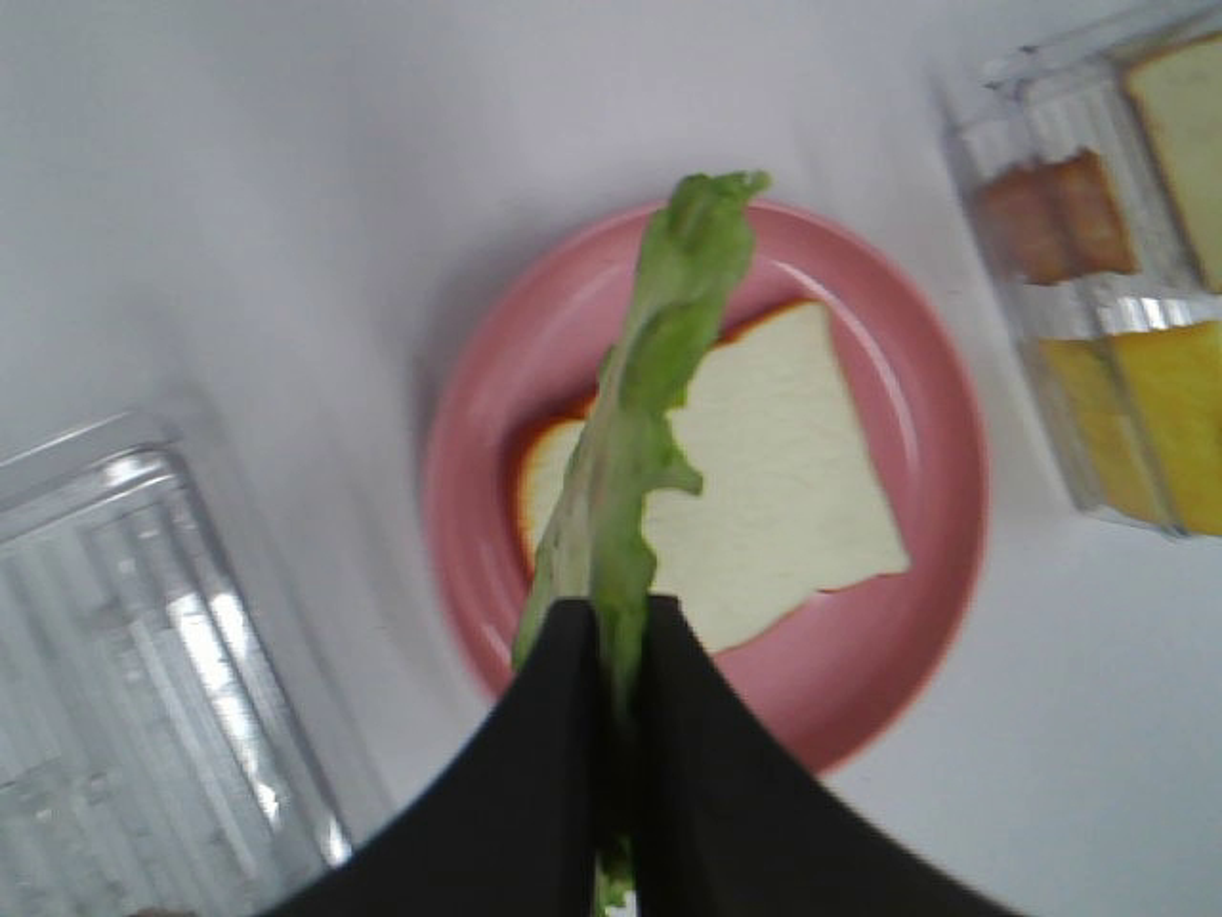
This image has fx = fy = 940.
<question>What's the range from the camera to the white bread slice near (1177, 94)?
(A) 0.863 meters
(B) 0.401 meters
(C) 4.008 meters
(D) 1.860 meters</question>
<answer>B</answer>
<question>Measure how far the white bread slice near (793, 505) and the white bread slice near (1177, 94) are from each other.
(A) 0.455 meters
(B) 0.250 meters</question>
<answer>B</answer>
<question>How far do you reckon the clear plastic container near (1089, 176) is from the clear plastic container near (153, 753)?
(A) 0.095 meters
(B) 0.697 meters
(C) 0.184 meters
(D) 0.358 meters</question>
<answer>D</answer>
